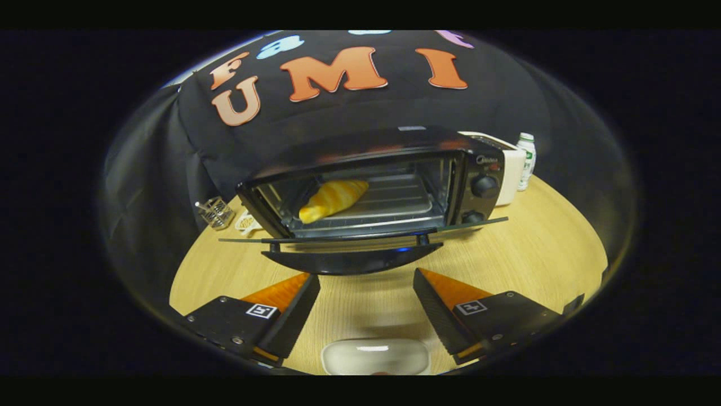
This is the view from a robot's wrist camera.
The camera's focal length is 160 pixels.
Given the surface at (315, 195) and the surface at (346, 110), the farther one from the lens is the surface at (346, 110).
The rack at (394, 203) and the surface at (346, 110) are fifty-two centimetres apart.
distance from the surface at (232, 314) to the surface at (283, 332) is roughly three centimetres
Between the surface at (348, 340) and the rack at (394, 203), the lens is nearest to the surface at (348, 340).
The range from the camera to the surface at (232, 314) is six centimetres.
Weighing the surface at (225, 305) against the surface at (387, 108) for camera distance, the nearer is the surface at (225, 305).
Measured in 3D, the distance from the surface at (348, 340) to the surface at (225, 305) is twenty centimetres.
The surface at (283, 332) has a depth from the camera of seven centimetres.
